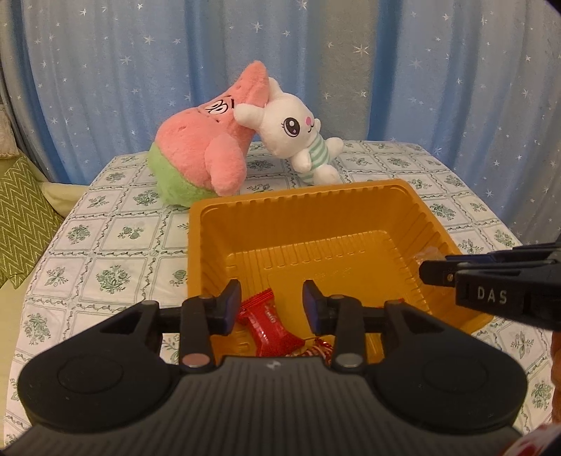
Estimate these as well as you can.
**Question:** Give the depth of the point at (333, 215) relative to the camera. (Unit: centimeters) Reply in plain English.
**Answer:** The depth is 30.8 centimeters.

**Question:** Give the depth of the point at (476, 167) relative to the camera. (Unit: centimeters) Reply in plain English.
**Answer:** The depth is 64.1 centimeters.

**Question:** Give the depth of the point at (148, 22) relative to the camera. (Unit: centimeters) Reply in plain English.
**Answer:** The depth is 49.2 centimeters.

**Question:** Give the depth of the point at (124, 246) relative to the camera. (Unit: centimeters) Reply in plain English.
**Answer:** The depth is 31.7 centimeters.

**Question:** Give the depth of the orange tray @ (316, 207) relative to the camera. (Unit: centimeters) Reply in plain English.
**Answer:** The depth is 29.7 centimeters.

**Question:** Give the depth of the red candy packet @ (268, 324) relative to the camera. (Unit: centimeters) Reply in plain English.
**Answer:** The depth is 21.1 centimeters.

**Question:** between the point at (267, 81) and the point at (399, 420) which is further from camera
Reply in plain English.
**Answer:** The point at (267, 81).

**Question:** How far off is the point at (376, 153) from whoever took this picture in centimeters? Reply in plain English.
**Answer:** 53.9 centimeters from the camera.

